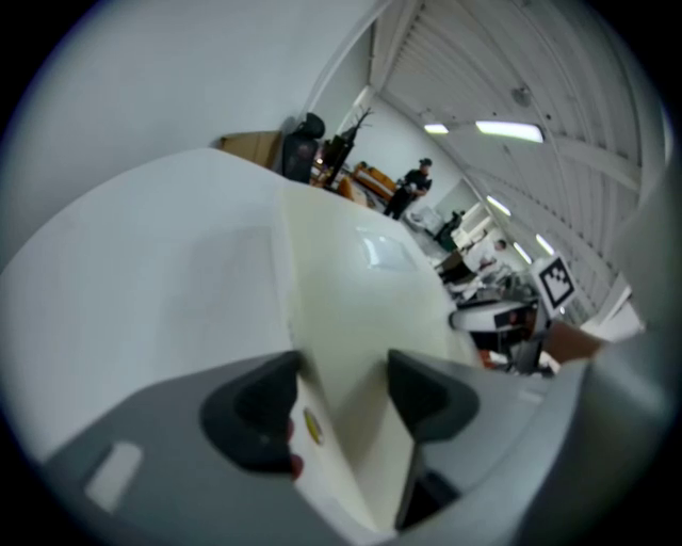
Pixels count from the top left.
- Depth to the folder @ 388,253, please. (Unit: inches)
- 6.2 in.
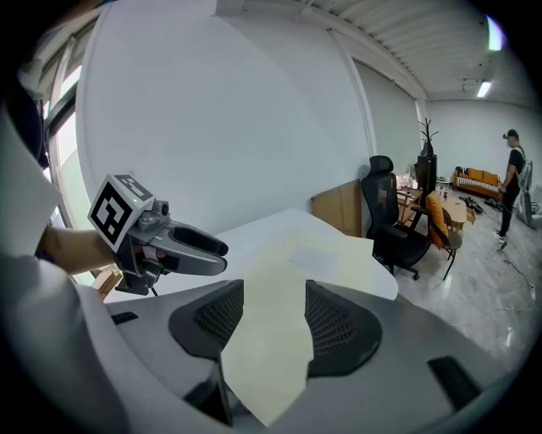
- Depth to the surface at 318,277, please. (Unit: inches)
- 7.6 in.
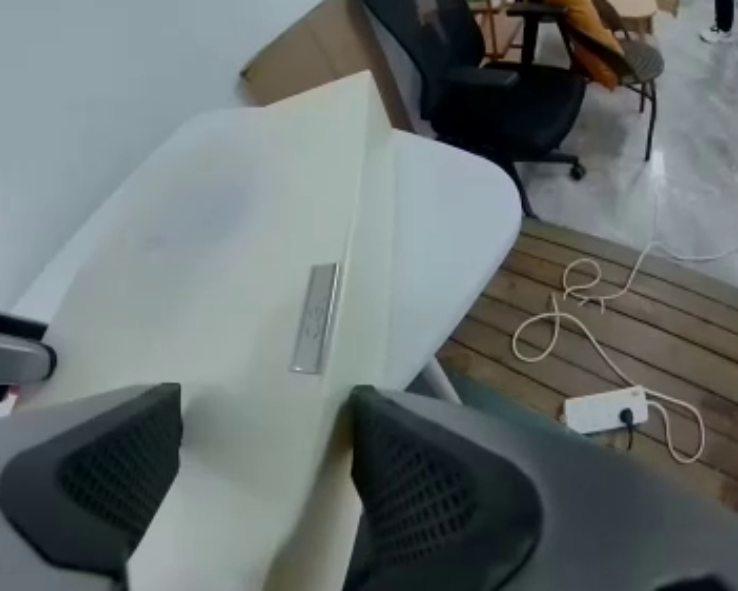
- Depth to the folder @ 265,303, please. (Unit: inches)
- 4.2 in.
